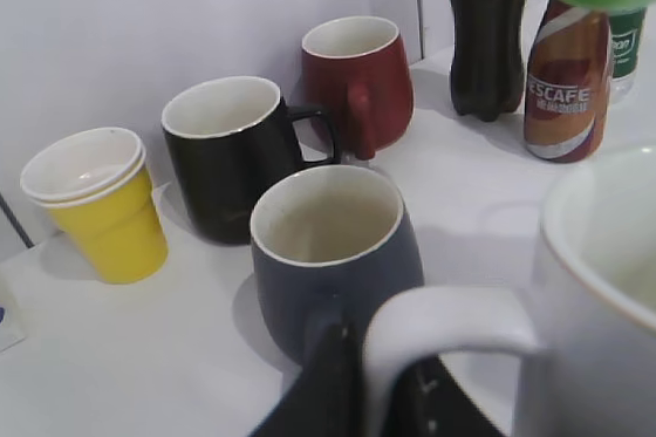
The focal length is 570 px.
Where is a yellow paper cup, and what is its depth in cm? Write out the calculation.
Location: (96, 202)
Endpoints: (59, 141), (165, 257)
Apparent span = √((165 - 59)² + (257 - 141)²) = 157 px
Real span ≈ 10.0 cm
Distance = focal length × real span / apparent span = 570 × 10.0 / 157 = 36.3 cm
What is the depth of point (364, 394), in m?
0.095
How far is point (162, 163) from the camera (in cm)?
46.8
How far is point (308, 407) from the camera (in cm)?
8.5
